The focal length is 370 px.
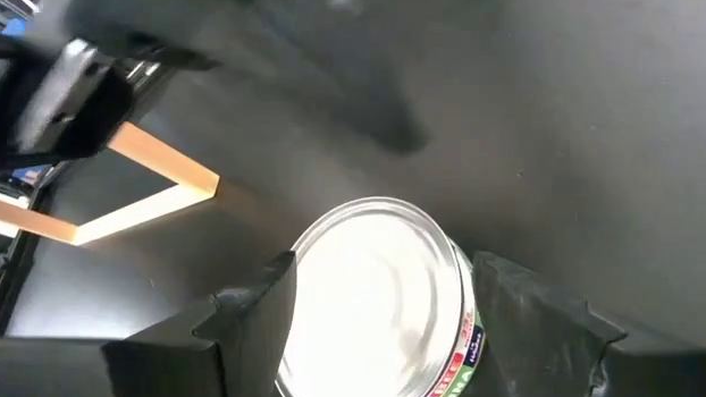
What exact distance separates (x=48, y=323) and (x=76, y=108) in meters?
0.362

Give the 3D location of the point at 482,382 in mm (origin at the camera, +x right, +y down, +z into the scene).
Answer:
(47, 67, 131)

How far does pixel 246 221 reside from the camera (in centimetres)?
25.6

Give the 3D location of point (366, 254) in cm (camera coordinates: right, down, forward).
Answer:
(0.5, 2.2, 14.4)

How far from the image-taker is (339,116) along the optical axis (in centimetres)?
25.0

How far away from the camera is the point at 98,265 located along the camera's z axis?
14.26 inches

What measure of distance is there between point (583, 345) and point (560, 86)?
139 mm

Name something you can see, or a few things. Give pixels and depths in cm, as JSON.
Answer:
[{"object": "can", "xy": [375, 301], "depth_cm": 13.9}]

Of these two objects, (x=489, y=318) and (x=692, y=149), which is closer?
(x=489, y=318)

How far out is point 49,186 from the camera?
603mm

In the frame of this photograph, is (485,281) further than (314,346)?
No

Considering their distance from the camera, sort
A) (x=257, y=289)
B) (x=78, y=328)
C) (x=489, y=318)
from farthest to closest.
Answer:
(x=78, y=328), (x=489, y=318), (x=257, y=289)

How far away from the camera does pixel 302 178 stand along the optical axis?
24.2 centimetres

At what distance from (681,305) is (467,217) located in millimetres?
77

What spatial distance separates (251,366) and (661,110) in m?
0.167

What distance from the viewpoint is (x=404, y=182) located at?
193mm

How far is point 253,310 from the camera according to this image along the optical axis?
0.216 ft

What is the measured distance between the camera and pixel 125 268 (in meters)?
0.328
